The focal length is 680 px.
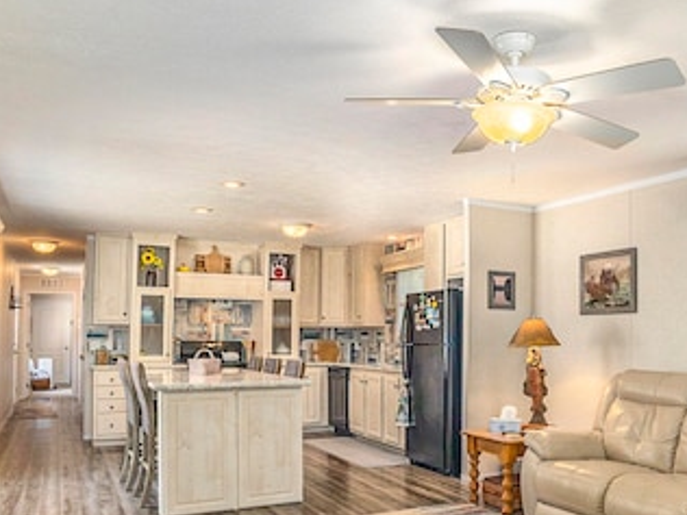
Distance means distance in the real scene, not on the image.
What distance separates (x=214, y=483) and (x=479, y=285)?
2.76m

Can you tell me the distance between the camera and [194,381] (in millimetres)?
5116

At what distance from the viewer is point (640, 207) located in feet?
16.5

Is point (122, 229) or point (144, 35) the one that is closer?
point (144, 35)

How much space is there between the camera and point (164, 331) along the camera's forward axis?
27.4ft

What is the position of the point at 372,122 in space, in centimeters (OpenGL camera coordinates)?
(18, 73, -389)

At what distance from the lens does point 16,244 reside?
10.0m

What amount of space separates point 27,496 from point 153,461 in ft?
3.77

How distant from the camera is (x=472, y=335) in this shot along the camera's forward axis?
232 inches

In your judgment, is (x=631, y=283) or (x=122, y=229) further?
(x=122, y=229)

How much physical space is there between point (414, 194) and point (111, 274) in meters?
4.36

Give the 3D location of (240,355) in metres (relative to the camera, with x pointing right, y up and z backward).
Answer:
(-1.27, -1.27, -8.81)

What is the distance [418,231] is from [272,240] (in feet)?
6.46

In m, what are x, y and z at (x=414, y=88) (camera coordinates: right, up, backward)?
(0.36, 0.81, -3.38)

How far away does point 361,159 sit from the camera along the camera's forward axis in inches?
184

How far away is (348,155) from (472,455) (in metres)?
2.38

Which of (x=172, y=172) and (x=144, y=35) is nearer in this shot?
(x=144, y=35)

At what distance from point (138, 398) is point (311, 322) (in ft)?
13.0

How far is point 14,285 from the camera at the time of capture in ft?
38.1

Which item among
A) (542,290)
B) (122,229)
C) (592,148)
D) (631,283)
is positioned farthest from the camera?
(122,229)

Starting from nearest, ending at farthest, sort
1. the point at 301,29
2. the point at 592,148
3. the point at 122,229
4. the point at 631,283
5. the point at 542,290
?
1. the point at 301,29
2. the point at 592,148
3. the point at 631,283
4. the point at 542,290
5. the point at 122,229

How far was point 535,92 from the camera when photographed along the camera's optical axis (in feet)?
8.73

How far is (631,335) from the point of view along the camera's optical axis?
4.97 metres
